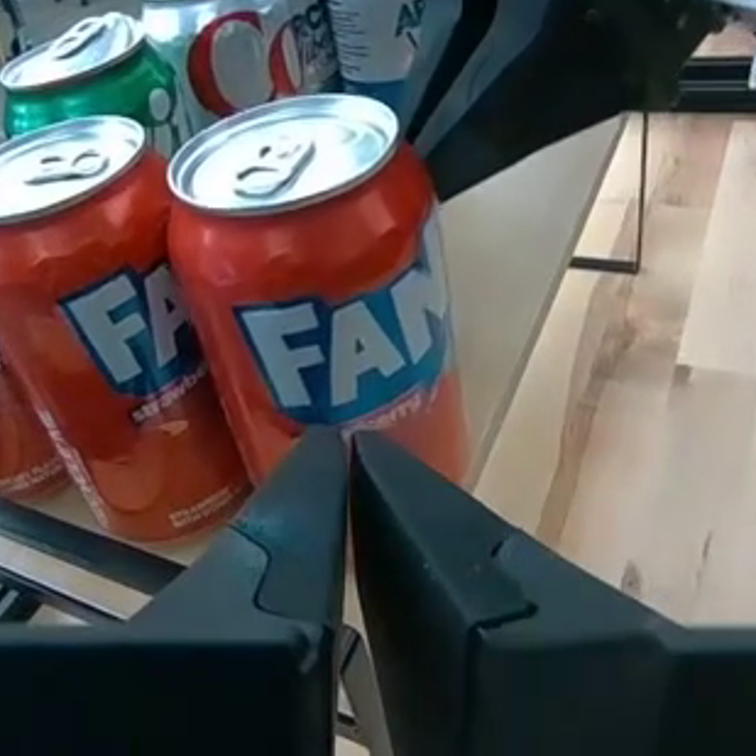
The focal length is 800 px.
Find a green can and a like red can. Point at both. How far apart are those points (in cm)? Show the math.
Green can: at (96, 74), depth ≈ 26.4 cm
Like red can: at (302, 226), depth ≈ 15.9 cm
Difference across the image ≈ 9.1 cm
Depth difference = 26.4 - 15.9 = 10.5 cm
Distance = √(difference across the image² + depth difference²) = √(9.1² + 10.5²) = 13.9 cm
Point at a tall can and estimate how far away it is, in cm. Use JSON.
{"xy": [57, 201], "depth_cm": 18.3}
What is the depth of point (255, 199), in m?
0.163
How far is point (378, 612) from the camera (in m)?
0.086
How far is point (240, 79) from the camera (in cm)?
32.2
